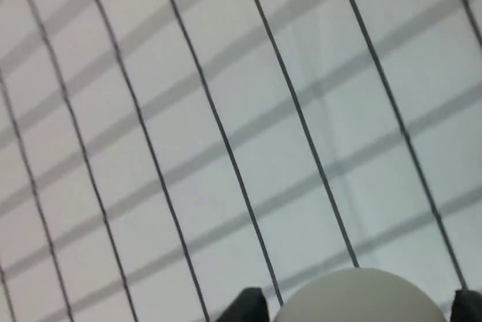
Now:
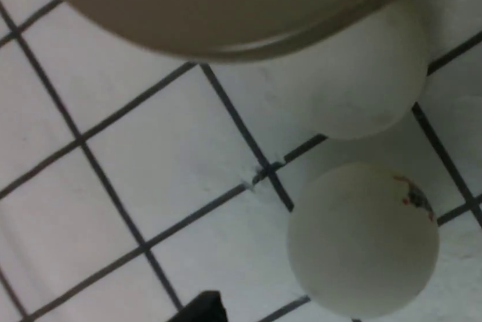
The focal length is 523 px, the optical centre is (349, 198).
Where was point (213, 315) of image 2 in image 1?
on the gripper
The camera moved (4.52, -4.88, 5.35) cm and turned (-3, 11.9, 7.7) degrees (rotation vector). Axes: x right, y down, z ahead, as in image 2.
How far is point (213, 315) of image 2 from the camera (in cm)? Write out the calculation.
Match in image 1: it moves with the camera, so can't triangulate
Depth by eye: about 10.5 cm
